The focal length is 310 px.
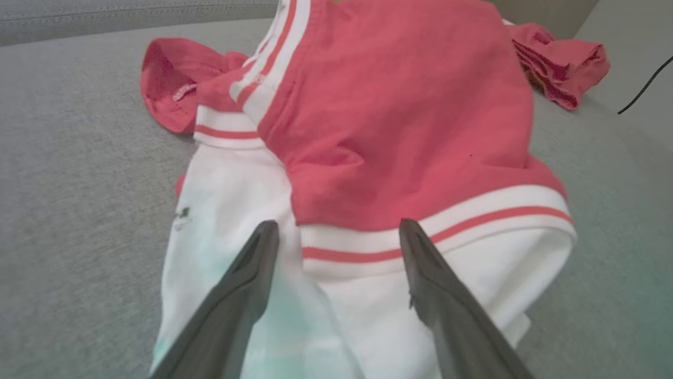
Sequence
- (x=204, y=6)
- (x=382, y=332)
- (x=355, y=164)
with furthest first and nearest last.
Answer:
(x=204, y=6), (x=355, y=164), (x=382, y=332)

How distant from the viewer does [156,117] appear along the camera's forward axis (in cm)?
16.2

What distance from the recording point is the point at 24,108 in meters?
0.156

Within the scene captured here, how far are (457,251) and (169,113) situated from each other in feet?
0.511

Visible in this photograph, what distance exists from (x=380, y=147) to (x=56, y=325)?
127mm

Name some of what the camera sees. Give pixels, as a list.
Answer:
- striped hem (369, 248)

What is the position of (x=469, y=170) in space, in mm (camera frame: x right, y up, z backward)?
(51, 7, -117)

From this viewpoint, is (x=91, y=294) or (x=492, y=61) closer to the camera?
(x=91, y=294)

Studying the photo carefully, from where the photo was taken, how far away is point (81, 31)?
359 millimetres

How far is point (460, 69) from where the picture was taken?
142 mm

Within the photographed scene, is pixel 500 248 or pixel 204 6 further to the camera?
pixel 204 6

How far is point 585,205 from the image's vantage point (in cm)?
21.6

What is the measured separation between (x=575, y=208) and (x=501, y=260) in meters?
0.163

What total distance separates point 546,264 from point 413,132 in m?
0.068

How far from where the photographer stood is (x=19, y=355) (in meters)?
0.086

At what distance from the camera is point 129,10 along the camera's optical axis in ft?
1.258

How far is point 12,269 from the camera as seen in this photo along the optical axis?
0.102m

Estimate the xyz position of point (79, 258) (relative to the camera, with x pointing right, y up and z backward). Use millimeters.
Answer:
(-95, -25, -109)
